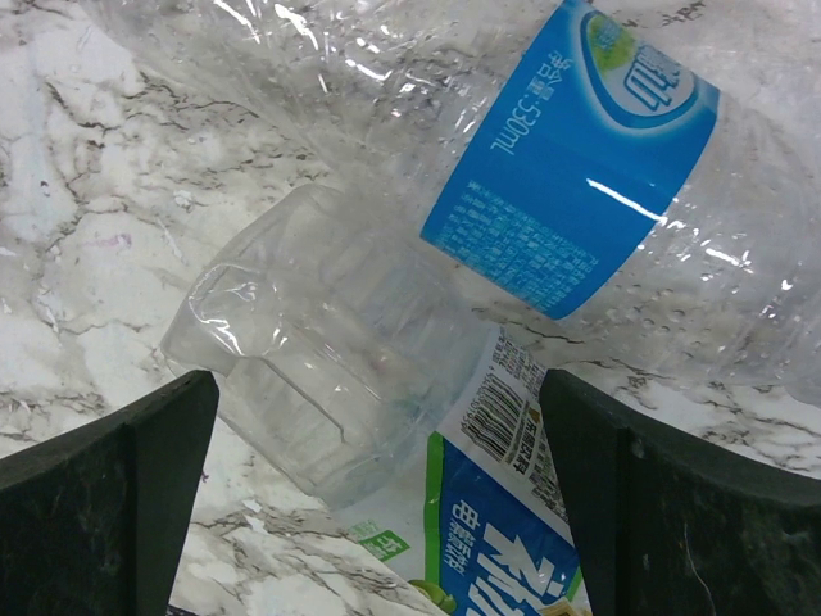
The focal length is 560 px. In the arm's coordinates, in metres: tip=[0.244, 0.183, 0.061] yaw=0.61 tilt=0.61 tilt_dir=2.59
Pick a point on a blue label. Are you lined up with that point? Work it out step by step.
Blue label: pixel (575, 166)
Spot straight below the gripper: (375, 380)
Error right in the picture ≈ 0.046 m
Error up in the picture ≈ 0.058 m
Picture right, in the arm's axes = (cos(yaw), sin(yaw)) = (cos(0.61), sin(0.61)) = (0.820, 0.573)
Picture up, in the arm's axes = (-sin(yaw), cos(yaw)) = (-0.573, 0.820)
Move = error right × picture right + error up × picture up = 0.046 × (0.820, 0.573) + 0.058 × (-0.573, 0.820) = (0.004, 0.074) m
Target = tip + move = (0.244, 0.183) + (0.004, 0.074) = (0.248, 0.257) m
Distance to move = √(0.004² + 0.074²) = 0.074 m
Lined up (within 0.02 m)? 0.074 ≥ 0.02, so no
